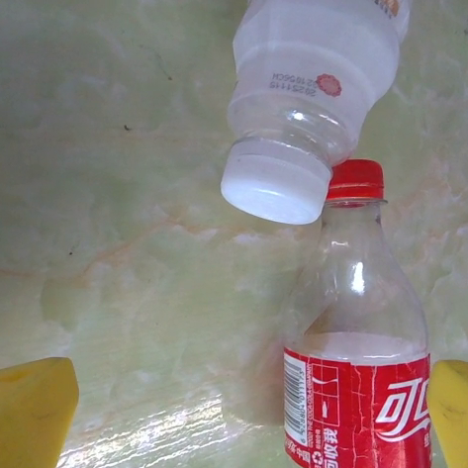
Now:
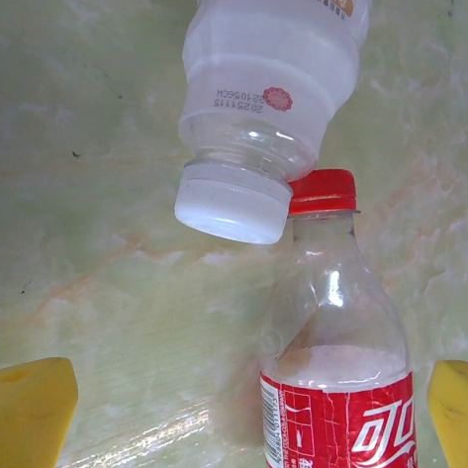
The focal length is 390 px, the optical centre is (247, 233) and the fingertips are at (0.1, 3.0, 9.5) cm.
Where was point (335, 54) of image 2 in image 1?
[381, 49]
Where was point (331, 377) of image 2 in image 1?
[357, 353]
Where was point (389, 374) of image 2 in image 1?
[411, 353]
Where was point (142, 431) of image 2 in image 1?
[170, 399]
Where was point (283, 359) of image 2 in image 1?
[307, 338]
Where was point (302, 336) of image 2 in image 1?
[322, 320]
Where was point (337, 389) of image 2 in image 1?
[365, 362]
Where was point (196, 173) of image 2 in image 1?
[247, 149]
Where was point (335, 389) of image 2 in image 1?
[363, 362]
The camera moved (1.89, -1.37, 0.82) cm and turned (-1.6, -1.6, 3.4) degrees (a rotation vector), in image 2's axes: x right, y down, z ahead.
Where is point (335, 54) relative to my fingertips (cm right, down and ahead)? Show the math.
Same point in image 1: (381, 49)
Lens distortion: small
Without the rotation = (381, 49) rotated by (1.6, 1.6, -3.4) degrees = (383, 25)
Parallax in x = 383 - 335 = 48 px
Pixels from centre = 383 - 247 = 136 px
Depth = (focal length · move right - pixels from centre · move ahead) / parallax = (390 · 1.89 - 136 · 0.82) / 48 = (737.1 - 111.52) / 48 = 625.58 / 48 = 13.0 cm
Right of the camera = (x - centre x) · depth / focal length = (335 - 247) · 13.0 / 390 = 2.9 cm
Down from the camera = (y - centre y) · depth / focal length = (54 - 233) · 13.0 / 390 = -6.0 cm
Offset = (right, down, depth) - fingertips = (2.9, -6.0, 13.0) - (0.1, 3.0, 9.5) = (2.8, -9.0, 3.5) cm
Between the fingers? no
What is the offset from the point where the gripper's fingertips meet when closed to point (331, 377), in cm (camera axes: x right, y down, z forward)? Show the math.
Same point in image 1: (357, 353)
Lens distortion: small
Without the rotation = (357, 353) rotated by (1.6, 1.6, -3.4) degrees = (375, 335)
Parallax in x = 375 - 331 = 44 px
Pixels from centre = 375 - 247 = 128 px
Depth = (focal length · move right - pixels from centre · move ahead) / parallax = (390 · 1.89 - 128 · 0.82) / 44 = (737.1 - 104.96) / 44 = 632.14 / 44 = 14.4 cm
Right of the camera = (x - centre x) · depth / focal length = (331 - 247) · 14.4 / 390 = 3.1 cm
Down from the camera = (y - centre y) · depth / focal length = (377 - 233) · 14.4 / 390 = 5.3 cm
Offset = (right, down, depth) - fingertips = (3.1, 5.3, 14.4) - (0.1, 3.0, 9.5) = (3.0, 2.3, 4.9) cm
Between the fingers? no
